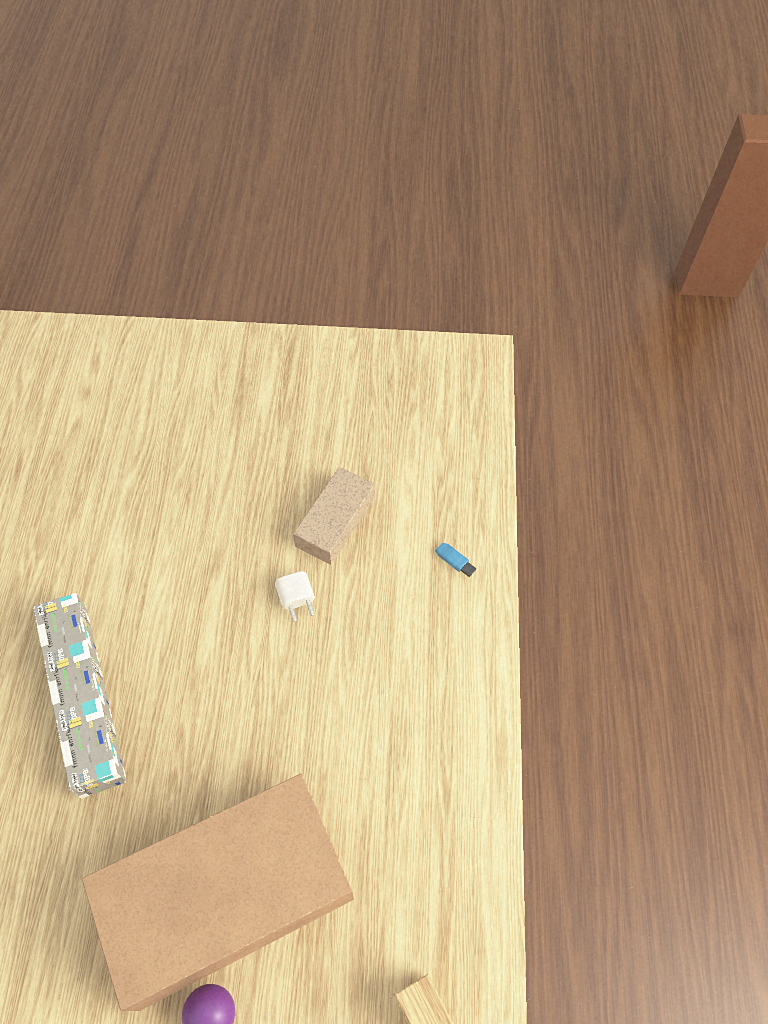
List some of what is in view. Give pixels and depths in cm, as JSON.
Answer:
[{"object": "plug", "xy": [455, 559], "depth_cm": 95.4}]

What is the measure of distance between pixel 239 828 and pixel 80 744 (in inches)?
7.06

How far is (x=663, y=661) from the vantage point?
162.9 centimetres

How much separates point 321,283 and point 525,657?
1011 millimetres

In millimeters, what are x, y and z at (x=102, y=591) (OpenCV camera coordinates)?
(-300, 85, 940)

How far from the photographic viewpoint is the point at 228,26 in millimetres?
2568

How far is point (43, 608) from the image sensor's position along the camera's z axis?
888 mm

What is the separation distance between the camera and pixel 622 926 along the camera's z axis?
4.627 feet

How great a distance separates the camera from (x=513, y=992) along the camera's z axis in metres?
0.760

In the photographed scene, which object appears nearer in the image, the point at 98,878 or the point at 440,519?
the point at 98,878

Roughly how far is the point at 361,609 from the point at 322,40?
217.7cm

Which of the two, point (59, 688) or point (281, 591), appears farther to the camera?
point (281, 591)

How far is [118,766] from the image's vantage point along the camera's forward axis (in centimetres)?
82.6

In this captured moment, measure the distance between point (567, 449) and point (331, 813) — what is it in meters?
1.189

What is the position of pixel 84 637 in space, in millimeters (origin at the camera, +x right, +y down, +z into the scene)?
(-297, 124, 873)

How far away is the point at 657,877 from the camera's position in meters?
1.447

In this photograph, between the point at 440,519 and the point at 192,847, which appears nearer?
the point at 192,847

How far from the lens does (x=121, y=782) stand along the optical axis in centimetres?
83.8
